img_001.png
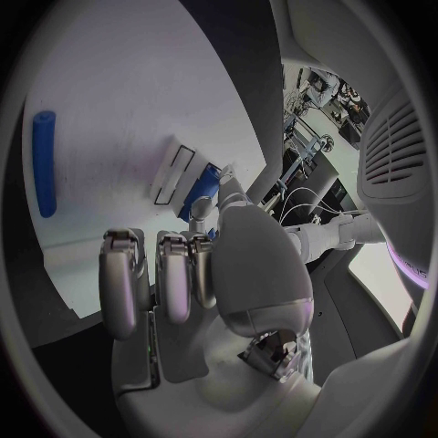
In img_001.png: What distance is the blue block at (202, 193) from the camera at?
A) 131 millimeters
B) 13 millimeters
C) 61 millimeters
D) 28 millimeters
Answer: A
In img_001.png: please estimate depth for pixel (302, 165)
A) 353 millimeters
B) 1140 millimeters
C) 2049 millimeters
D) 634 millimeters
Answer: B
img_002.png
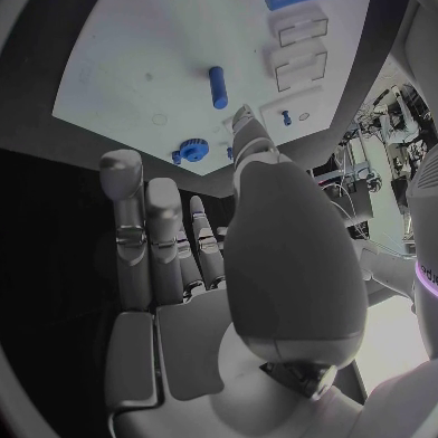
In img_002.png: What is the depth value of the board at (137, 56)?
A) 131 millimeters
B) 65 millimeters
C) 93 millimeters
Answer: C
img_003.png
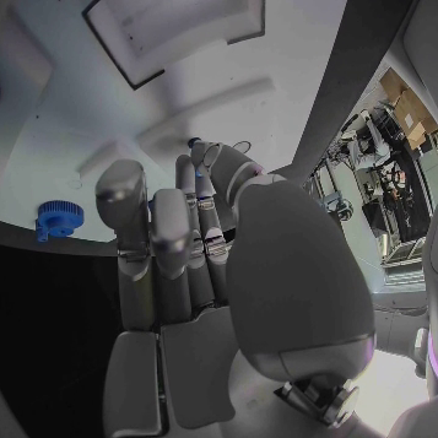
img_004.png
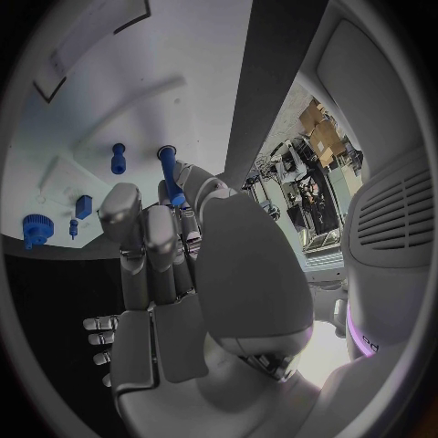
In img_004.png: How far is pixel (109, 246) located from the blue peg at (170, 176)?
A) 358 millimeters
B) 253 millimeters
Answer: A
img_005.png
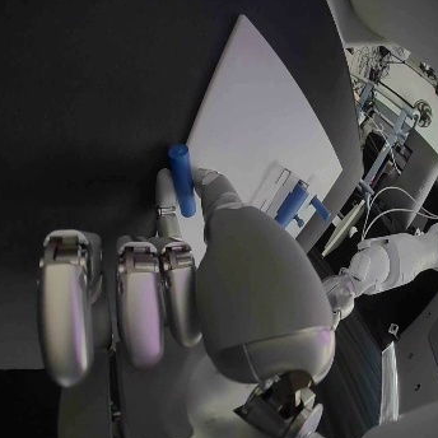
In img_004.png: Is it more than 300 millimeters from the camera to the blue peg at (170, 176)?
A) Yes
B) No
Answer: B
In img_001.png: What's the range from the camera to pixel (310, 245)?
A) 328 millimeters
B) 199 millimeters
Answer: A
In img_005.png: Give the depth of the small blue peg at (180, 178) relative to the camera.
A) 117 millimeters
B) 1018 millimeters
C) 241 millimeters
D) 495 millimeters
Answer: A
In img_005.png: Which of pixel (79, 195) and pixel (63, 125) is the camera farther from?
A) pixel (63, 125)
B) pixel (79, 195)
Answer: B
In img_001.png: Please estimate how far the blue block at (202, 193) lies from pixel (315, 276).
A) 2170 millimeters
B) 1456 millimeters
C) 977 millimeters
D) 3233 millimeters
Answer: D
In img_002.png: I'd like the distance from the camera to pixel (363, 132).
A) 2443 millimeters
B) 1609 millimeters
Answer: B
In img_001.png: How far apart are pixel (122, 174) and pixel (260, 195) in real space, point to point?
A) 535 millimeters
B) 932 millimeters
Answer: A
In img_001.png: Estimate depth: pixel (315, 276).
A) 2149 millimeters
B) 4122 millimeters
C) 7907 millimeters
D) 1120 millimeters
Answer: A
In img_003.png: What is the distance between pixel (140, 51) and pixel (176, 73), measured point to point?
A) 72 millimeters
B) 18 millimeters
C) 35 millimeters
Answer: C
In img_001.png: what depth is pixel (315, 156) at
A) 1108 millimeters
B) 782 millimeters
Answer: A
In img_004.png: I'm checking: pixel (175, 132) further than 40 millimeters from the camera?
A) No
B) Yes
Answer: B
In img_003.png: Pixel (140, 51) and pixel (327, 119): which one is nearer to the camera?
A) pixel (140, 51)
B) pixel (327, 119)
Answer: A
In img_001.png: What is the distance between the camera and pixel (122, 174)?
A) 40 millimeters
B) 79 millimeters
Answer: B
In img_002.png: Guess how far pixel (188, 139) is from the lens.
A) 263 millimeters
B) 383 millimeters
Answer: A
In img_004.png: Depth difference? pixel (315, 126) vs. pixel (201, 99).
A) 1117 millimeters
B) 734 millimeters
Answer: A
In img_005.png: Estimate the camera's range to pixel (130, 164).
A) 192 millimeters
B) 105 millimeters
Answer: B
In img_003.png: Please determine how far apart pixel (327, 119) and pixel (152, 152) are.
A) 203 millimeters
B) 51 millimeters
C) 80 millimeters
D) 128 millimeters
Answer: A
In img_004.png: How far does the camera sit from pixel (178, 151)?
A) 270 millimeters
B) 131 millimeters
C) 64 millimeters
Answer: B
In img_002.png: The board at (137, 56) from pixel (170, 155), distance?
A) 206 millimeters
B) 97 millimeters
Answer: A
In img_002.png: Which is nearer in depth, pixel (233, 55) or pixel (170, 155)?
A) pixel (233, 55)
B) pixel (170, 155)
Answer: A
